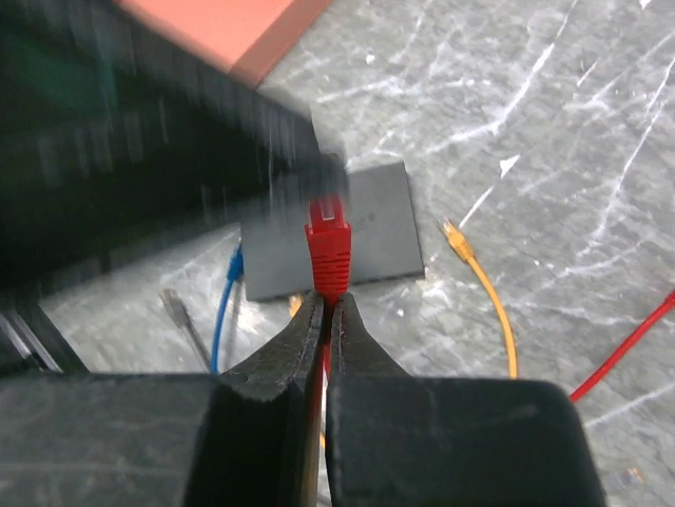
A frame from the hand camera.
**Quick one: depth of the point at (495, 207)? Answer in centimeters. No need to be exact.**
36 cm.

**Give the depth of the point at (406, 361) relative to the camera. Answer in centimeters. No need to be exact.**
The camera is 35 cm from the point at (406, 361).

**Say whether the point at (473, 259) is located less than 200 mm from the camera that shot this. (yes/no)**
No.

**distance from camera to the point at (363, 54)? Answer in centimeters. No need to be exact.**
I'd say 43 cm.

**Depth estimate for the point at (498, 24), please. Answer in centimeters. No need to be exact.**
Estimated at 40 cm.

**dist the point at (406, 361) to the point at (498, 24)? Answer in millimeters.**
It comes to 330 mm.

